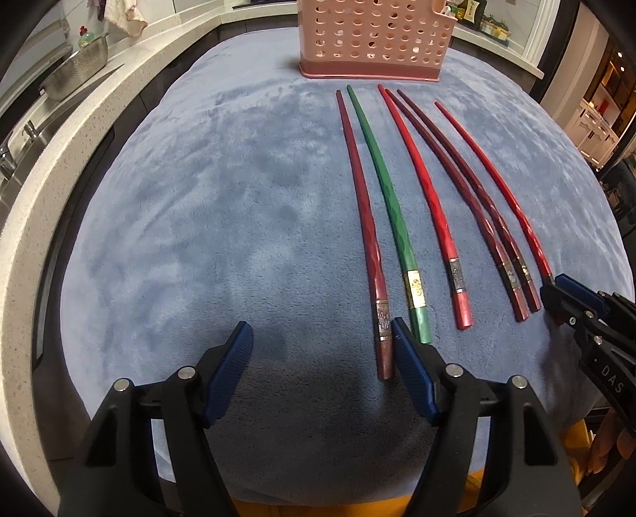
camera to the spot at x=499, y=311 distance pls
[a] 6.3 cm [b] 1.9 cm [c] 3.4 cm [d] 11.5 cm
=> d
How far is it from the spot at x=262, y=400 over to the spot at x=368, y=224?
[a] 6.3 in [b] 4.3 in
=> b
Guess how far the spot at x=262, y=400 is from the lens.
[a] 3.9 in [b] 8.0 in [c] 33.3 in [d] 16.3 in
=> a
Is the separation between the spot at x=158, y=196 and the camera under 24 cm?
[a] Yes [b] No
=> a
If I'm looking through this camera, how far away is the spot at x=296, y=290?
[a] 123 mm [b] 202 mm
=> a
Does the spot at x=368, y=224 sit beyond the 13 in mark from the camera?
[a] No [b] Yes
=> a
